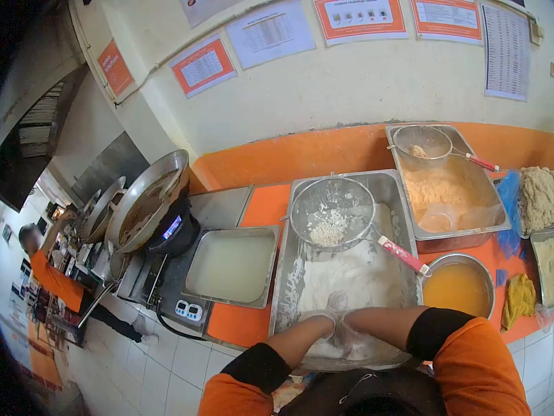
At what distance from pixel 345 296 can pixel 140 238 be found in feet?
2.158

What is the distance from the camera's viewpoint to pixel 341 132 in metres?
0.855

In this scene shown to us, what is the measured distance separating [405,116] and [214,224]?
975 mm

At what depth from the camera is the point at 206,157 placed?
114.7 cm

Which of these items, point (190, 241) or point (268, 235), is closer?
point (268, 235)

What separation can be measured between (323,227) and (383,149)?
1.682 feet

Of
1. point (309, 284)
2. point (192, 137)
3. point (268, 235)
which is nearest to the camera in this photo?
point (309, 284)

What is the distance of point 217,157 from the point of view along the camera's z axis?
113.2 centimetres

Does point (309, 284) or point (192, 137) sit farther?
point (192, 137)

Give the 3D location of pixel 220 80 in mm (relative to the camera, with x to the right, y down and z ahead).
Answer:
(-260, -547, 778)

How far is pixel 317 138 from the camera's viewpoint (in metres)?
0.918

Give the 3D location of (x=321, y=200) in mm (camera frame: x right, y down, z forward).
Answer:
(140, -24, 653)

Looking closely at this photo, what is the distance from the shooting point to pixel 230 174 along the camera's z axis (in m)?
1.208

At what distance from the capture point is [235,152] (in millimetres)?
1087

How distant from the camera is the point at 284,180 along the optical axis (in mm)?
1135

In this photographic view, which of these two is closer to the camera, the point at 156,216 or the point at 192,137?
the point at 156,216

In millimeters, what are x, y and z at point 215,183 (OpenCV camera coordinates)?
(-382, -148, 1275)

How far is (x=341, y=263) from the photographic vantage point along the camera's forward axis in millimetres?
599

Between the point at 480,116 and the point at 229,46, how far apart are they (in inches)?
43.79

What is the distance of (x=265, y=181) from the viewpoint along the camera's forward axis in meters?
1.176

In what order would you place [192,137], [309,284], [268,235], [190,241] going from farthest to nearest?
[192,137]
[190,241]
[268,235]
[309,284]

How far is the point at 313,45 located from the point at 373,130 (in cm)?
43.6

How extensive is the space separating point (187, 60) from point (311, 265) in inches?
38.41
